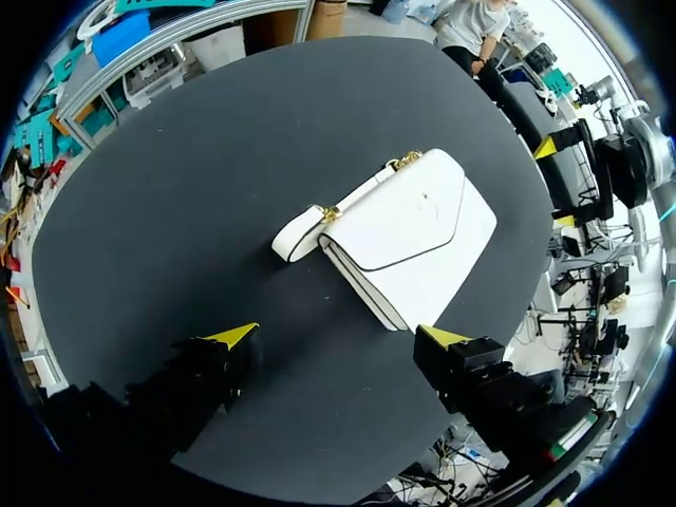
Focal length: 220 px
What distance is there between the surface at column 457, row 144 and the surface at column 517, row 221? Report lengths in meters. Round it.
approx 0.20 m
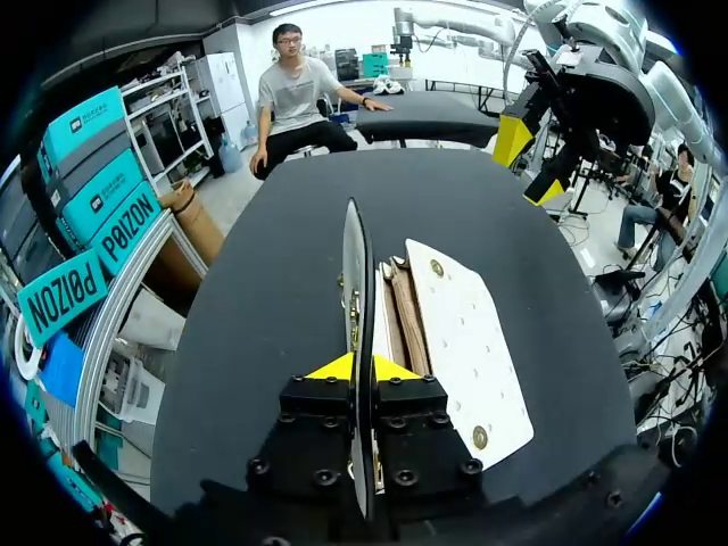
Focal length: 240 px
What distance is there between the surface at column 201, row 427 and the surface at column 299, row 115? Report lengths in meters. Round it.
approx 1.66 m
